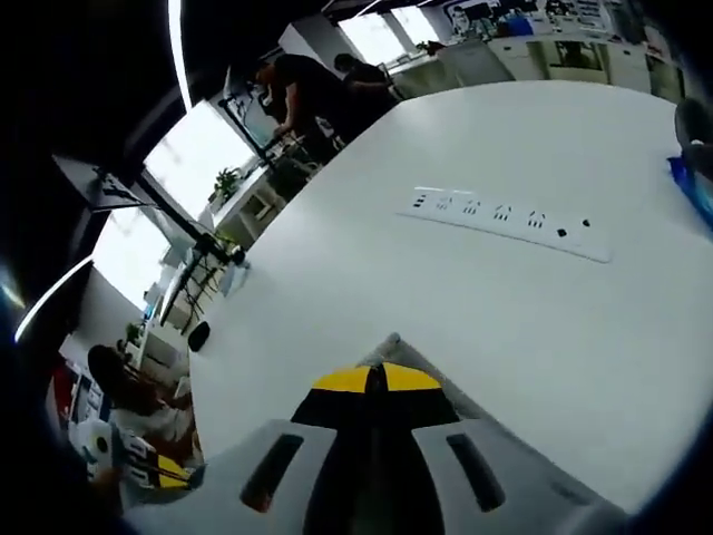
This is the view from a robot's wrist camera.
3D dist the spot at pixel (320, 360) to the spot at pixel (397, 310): 4 inches
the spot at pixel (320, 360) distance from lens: 10 inches
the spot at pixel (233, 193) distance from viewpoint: 101 inches
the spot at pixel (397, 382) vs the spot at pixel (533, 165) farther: The spot at pixel (533, 165)
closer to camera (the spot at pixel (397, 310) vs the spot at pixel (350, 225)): The spot at pixel (397, 310)
